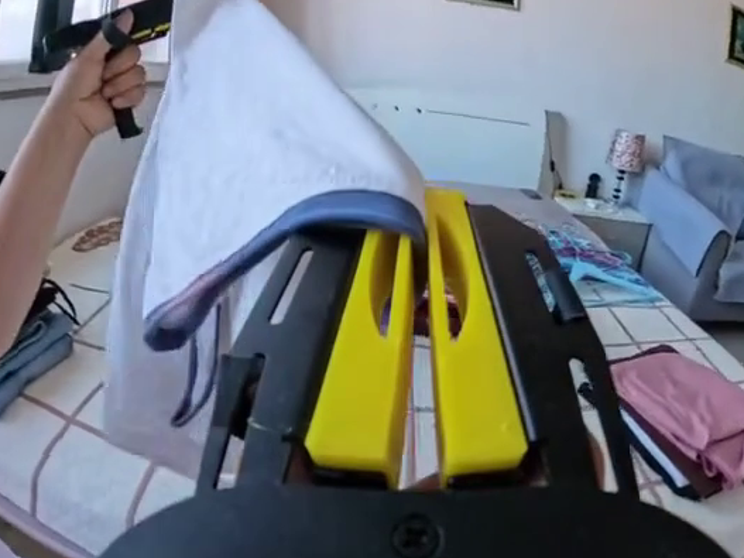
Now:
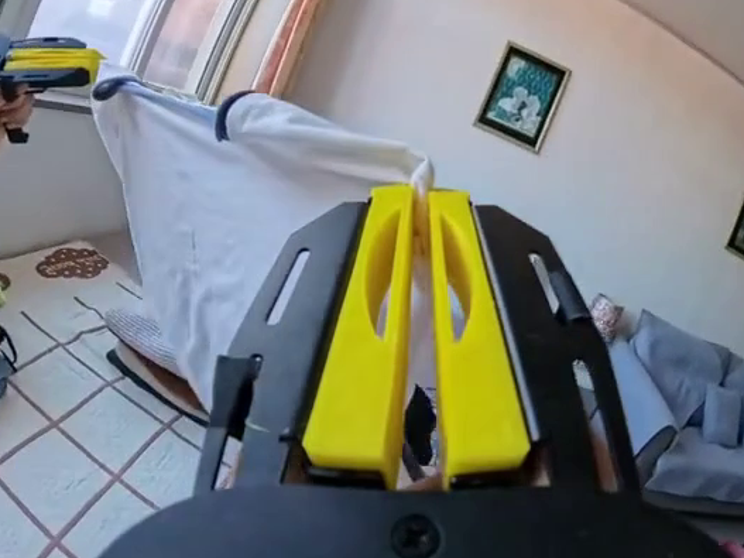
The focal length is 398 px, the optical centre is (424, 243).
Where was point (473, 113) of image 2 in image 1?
out of view
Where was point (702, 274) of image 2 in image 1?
[711, 90]
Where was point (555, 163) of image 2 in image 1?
[536, 14]
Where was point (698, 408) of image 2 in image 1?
[743, 220]
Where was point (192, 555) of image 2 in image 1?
on the gripper
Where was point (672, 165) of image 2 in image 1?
out of view
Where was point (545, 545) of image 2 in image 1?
on the gripper
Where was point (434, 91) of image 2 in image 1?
out of view
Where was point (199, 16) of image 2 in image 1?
out of view
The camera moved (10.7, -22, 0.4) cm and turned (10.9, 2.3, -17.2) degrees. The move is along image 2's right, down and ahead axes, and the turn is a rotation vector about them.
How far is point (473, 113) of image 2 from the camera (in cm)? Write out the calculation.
In image 1: out of view, so can't triangulate
Estimated depth ≈ 240.8 cm
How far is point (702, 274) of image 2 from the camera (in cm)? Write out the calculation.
In image 1: (711, 90)
Lens distortion: too large to triangulate
Estimated depth ≈ 252.8 cm
